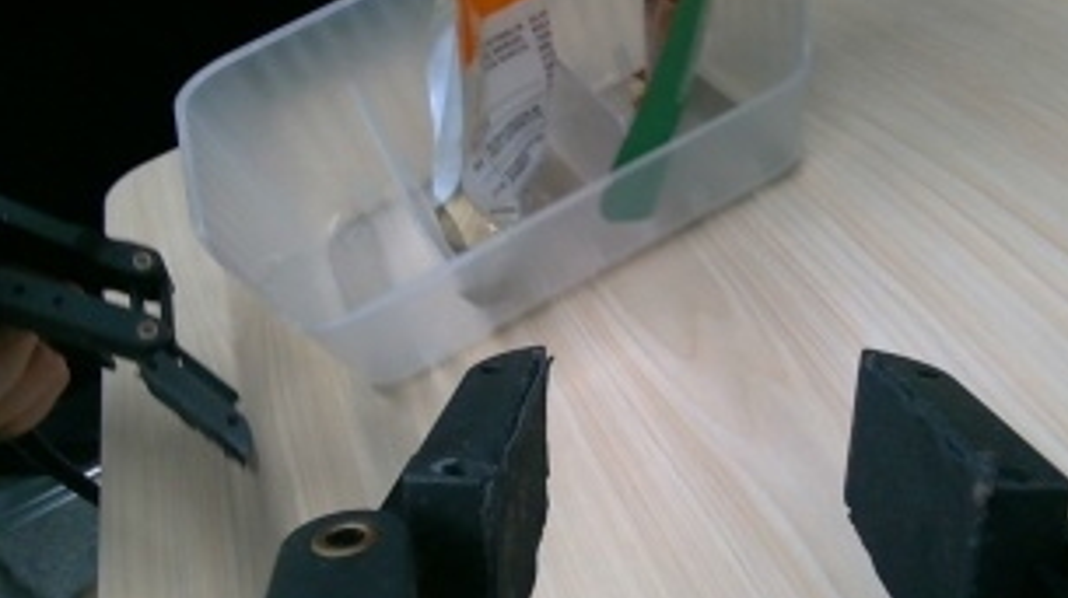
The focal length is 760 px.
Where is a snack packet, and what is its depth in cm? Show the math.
Pixel: (495, 43)
Endpoints: (432, 90), (548, 90)
Apparent size = 548 - 432 = 116 px
Real size ~ 4.6 cm
Distance = focal length * real size / apparent size = 760 * 4.6 / 116 = 30.1 cm
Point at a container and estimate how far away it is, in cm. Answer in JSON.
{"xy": [302, 113], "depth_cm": 34.8}
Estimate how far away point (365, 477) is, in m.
0.287
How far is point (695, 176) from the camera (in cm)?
30.1
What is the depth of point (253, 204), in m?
0.322
